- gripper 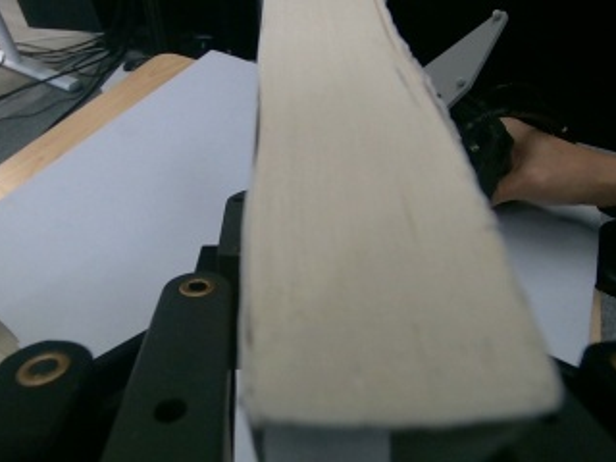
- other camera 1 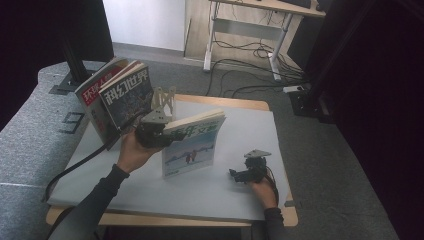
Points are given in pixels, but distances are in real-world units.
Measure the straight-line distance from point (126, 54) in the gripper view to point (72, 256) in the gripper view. Close to 1807 millimetres.
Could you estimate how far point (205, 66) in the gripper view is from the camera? Approximately 552 millimetres.
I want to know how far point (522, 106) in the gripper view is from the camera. Close to 330 millimetres.
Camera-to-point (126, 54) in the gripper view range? Approximately 1824 millimetres.
